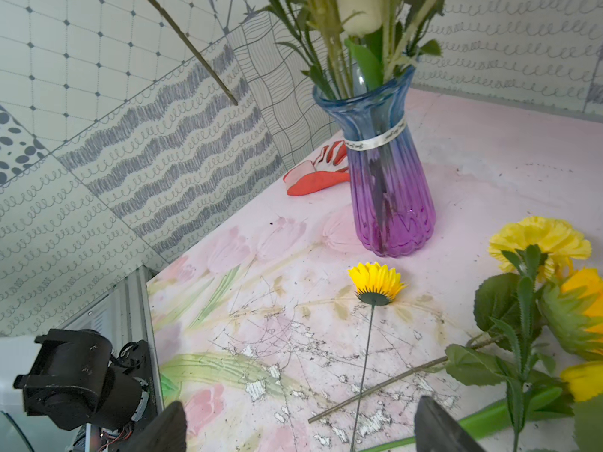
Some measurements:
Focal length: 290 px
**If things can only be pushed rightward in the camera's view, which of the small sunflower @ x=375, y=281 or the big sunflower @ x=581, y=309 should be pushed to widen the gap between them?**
the big sunflower

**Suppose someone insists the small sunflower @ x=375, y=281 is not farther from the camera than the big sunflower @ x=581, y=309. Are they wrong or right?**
wrong

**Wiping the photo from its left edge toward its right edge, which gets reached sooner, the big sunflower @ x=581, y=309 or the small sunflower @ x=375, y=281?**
the small sunflower

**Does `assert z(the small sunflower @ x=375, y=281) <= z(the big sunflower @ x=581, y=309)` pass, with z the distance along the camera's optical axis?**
no

